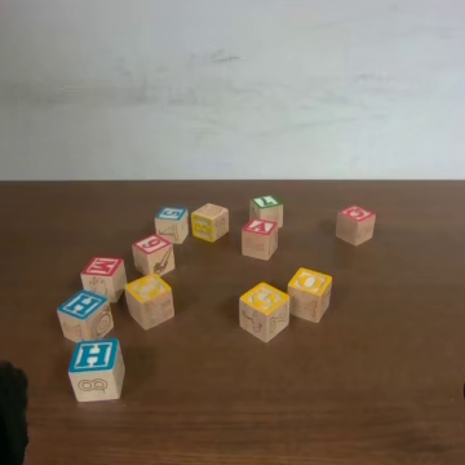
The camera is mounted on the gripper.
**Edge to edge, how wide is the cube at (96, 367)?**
0.036 m

